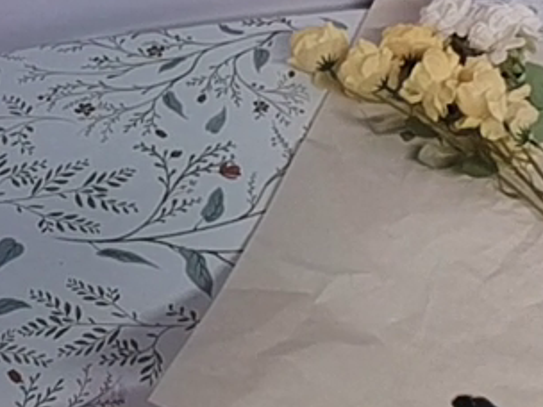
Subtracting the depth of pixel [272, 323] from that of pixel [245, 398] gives -60 mm.
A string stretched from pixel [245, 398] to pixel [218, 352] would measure 32 mm.
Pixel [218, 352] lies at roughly 318 mm from the camera.
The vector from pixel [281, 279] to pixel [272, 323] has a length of 44 mm.
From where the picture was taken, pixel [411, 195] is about 458 mm away.
